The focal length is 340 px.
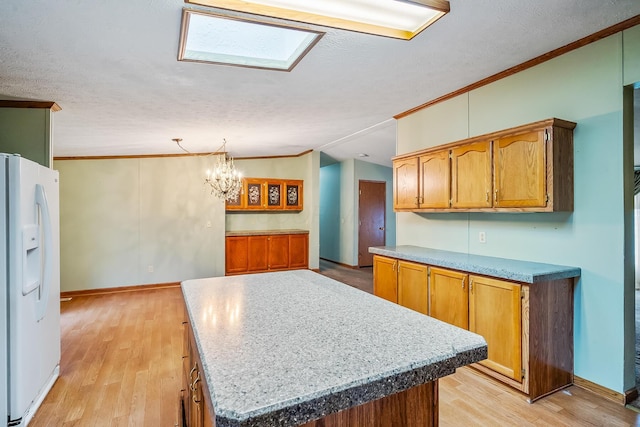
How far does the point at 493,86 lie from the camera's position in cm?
309

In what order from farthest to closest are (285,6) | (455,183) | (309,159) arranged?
(309,159)
(455,183)
(285,6)

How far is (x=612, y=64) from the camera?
230 cm

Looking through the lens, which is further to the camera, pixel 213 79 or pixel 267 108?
pixel 267 108

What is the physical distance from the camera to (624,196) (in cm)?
226

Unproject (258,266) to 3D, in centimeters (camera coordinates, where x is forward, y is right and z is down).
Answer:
(655, -120, 103)

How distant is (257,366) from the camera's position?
0.89 meters

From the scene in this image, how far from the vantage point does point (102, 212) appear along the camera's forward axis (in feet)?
17.8

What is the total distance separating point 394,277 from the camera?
350cm

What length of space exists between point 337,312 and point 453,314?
1816 millimetres

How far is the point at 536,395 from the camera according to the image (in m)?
2.28

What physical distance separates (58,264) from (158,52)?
1927 millimetres

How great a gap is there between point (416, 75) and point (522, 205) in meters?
1.37

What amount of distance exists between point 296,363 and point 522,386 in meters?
2.16

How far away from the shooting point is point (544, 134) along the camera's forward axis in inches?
94.4

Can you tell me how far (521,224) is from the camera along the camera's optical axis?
2.88 metres

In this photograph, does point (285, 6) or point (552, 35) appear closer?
point (285, 6)

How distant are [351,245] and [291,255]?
1622 millimetres

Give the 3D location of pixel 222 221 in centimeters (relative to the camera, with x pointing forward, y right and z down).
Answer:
(620, -180, 15)

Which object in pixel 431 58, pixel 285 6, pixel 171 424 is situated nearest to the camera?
pixel 285 6

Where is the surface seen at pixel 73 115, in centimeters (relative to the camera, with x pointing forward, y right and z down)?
(325, -238, -95)

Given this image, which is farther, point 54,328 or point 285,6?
point 54,328

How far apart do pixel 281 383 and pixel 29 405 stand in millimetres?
2374
